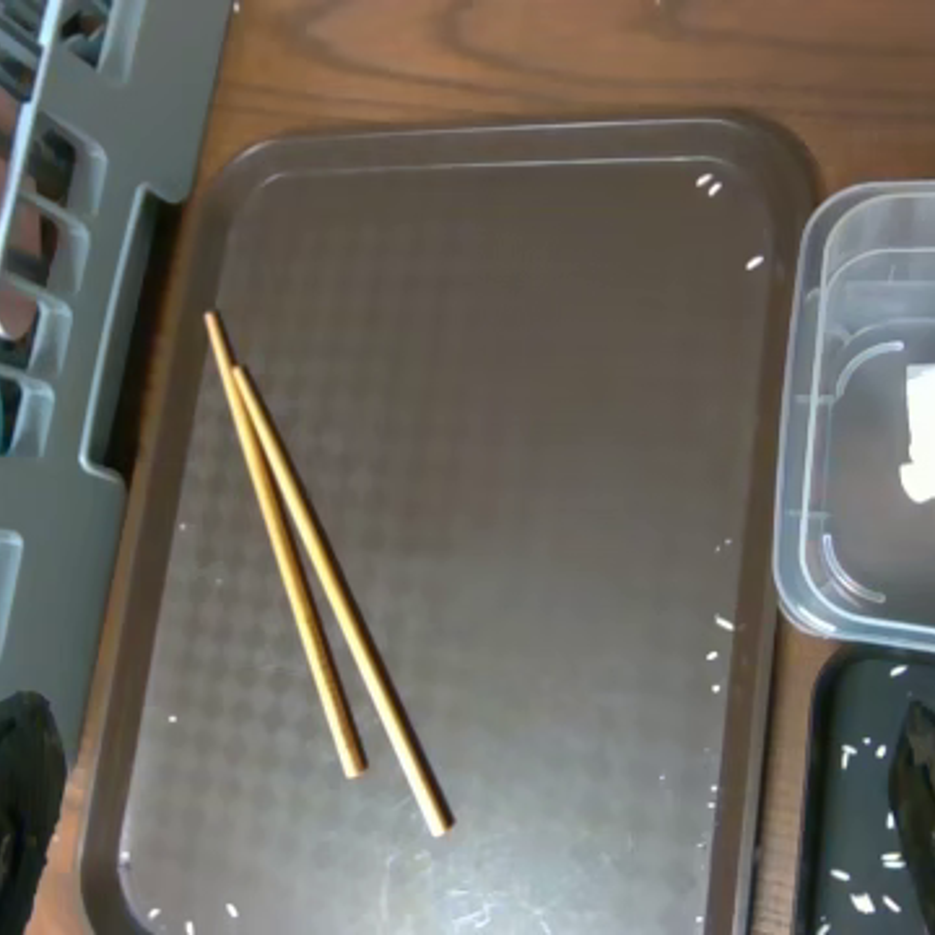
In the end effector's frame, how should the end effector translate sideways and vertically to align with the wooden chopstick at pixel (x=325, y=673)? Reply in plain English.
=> It's 6.4 centimeters left and 17.3 centimeters down.
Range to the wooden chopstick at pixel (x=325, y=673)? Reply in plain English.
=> About 38.1 centimeters from the camera.
